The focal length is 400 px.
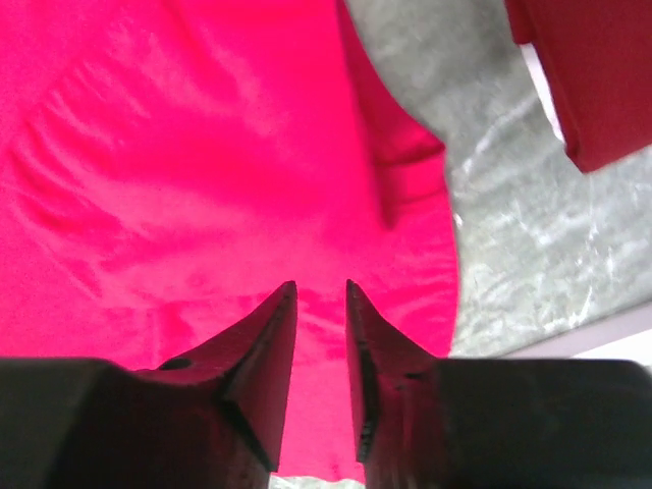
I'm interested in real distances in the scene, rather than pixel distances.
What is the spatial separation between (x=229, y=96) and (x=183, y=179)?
0.05 m

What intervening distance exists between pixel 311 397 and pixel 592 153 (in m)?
0.24

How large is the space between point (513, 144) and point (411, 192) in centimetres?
5.5

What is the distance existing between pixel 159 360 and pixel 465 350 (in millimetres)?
219

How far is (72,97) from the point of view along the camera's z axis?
0.614ft

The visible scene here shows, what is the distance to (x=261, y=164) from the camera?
201 mm

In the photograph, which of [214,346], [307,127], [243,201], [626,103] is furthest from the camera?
[243,201]

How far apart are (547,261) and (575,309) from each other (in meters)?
0.05

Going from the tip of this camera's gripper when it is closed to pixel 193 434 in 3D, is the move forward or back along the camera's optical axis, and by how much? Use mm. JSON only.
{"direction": "back", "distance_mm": 94}

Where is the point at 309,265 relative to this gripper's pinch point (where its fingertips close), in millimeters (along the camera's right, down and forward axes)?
(-10, -5, 89)

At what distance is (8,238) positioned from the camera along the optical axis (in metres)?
0.24

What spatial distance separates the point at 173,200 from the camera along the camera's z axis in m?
0.22

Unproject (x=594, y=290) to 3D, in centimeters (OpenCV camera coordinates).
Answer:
(15.9, 3.0, 24.3)

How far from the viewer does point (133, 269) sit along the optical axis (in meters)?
0.24

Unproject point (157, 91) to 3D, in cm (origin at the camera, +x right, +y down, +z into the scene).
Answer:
(-8.2, -7.0, 18.4)

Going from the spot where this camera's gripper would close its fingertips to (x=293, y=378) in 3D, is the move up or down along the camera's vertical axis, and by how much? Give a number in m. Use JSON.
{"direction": "down", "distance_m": 0.081}

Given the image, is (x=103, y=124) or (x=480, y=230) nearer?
(x=103, y=124)

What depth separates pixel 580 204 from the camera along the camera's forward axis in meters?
0.21

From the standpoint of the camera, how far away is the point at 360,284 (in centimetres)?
24.2

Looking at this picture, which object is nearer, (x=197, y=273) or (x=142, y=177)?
(x=142, y=177)

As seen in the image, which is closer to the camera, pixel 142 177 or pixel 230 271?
pixel 142 177

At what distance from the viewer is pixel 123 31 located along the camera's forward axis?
0.17m

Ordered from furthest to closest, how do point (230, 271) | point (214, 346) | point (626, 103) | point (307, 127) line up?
point (230, 271)
point (307, 127)
point (626, 103)
point (214, 346)

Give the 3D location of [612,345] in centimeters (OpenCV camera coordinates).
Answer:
(17.2, 6.4, 24.5)

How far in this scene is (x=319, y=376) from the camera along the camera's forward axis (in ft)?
0.95

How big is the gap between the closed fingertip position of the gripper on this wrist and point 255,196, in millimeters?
83

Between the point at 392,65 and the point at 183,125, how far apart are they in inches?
4.03
